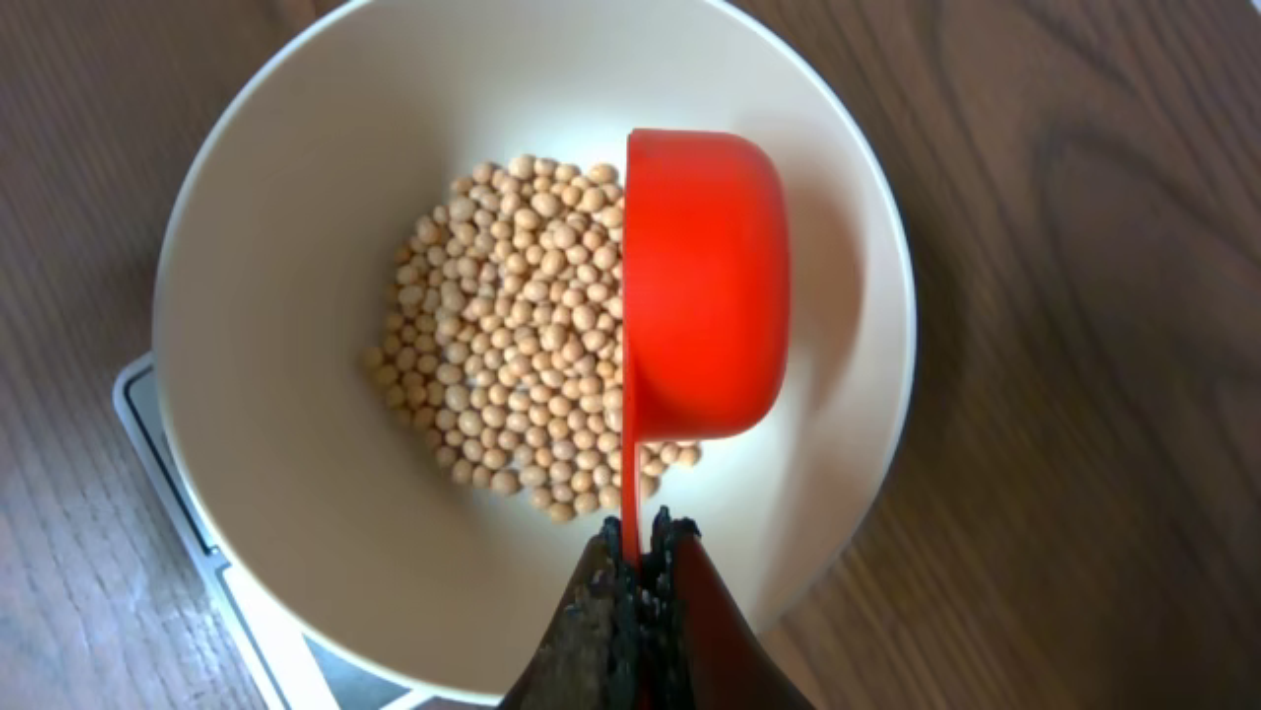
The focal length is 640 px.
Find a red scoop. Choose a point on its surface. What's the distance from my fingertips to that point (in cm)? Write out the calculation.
Where the fingertips would meet: at (623, 587), depth ≈ 9.5 cm
Red scoop: at (706, 223), depth ≈ 10.6 cm
Ahead = object depth − fingertip depth = 10.6 − 9.5 = 1.1 cm
Right of the fingertips ≈ 1.4 cm
Down from the fingertips ≈ -5.6 cm
Distance = √(ahead² + right² + down²) = √(1.1² + 1.4² + (-5.6)²) = 5.9 cm
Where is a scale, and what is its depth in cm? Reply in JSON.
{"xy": [308, 679], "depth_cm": 21.4}
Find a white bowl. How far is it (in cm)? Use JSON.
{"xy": [422, 87], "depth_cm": 17.1}
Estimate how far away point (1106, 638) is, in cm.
23.6
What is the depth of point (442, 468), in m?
0.19
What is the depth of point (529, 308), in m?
0.20
